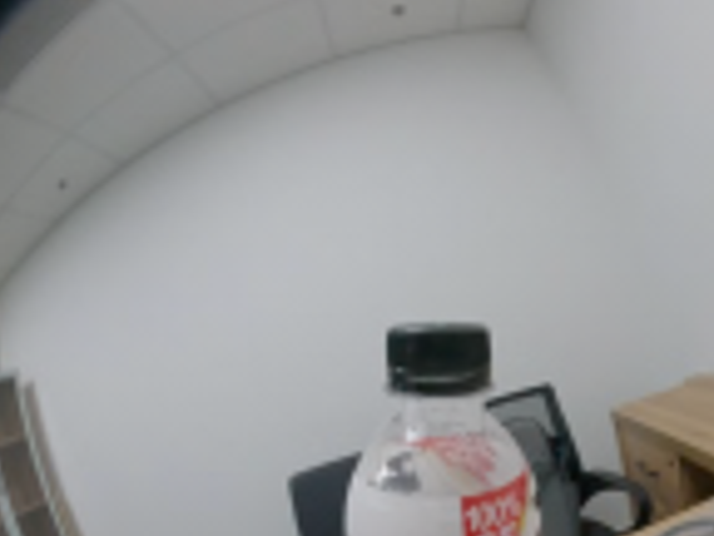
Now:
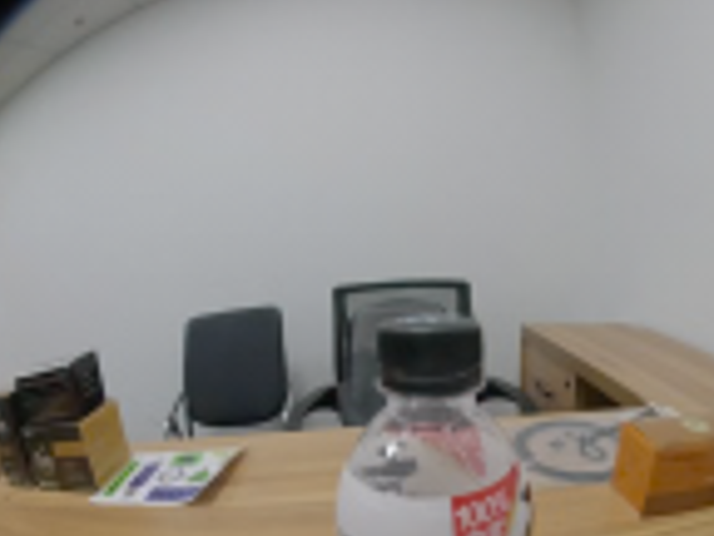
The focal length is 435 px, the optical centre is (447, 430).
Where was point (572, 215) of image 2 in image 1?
[623, 284]
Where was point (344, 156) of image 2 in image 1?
[395, 289]
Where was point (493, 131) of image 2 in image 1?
[525, 224]
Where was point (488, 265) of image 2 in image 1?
[561, 358]
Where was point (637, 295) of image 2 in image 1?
[705, 345]
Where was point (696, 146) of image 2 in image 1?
out of view
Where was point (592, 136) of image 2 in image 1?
[614, 197]
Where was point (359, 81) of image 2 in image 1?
[383, 209]
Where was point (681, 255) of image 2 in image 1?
out of view
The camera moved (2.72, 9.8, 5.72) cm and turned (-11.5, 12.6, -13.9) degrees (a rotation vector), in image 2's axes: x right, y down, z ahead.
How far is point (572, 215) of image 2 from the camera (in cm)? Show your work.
Same point in image 1: (623, 284)
Lens distortion: too large to triangulate
Estimated depth ≈ 156.5 cm
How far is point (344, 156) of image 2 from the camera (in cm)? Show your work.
Same point in image 1: (395, 289)
Lens distortion: too large to triangulate
Estimated depth ≈ 134.6 cm
